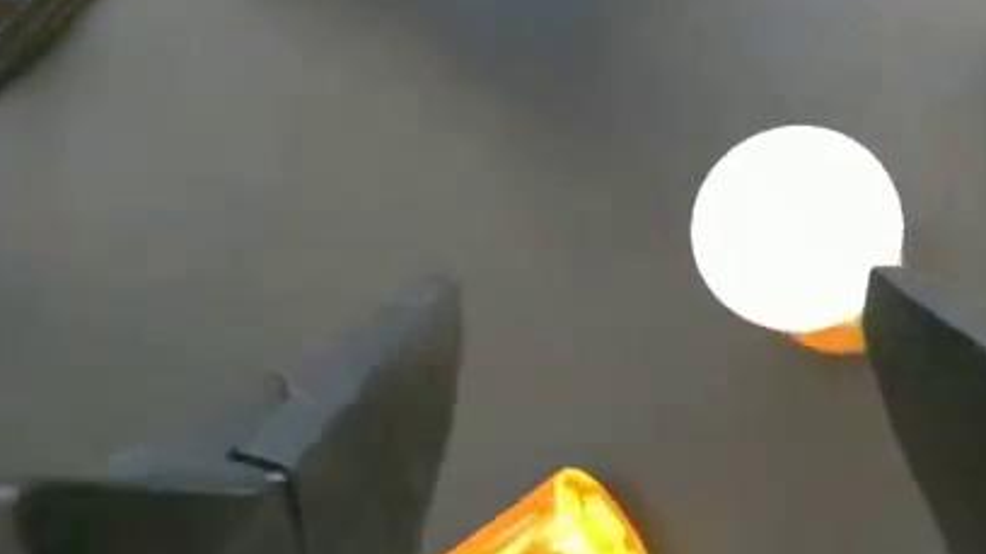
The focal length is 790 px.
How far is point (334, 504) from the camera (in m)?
0.069
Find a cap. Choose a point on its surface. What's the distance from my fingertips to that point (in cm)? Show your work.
Where the fingertips would meet: at (684, 310), depth: about 10.9 cm
Cap: at (798, 226), depth: about 17.1 cm
Forward = object depth - fingertip depth = 17.1 - 10.9 = 6.2 cm
Right of the fingertips: about 3.1 cm
Down from the fingertips: about -0.8 cm
Distance = sqrt(forward^2 + right^2 + down^2) = sqrt(6.2^2 + 3.1^2 + (-0.8)^2) = 7.0 cm
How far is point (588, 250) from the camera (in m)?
0.268
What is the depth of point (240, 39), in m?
0.394
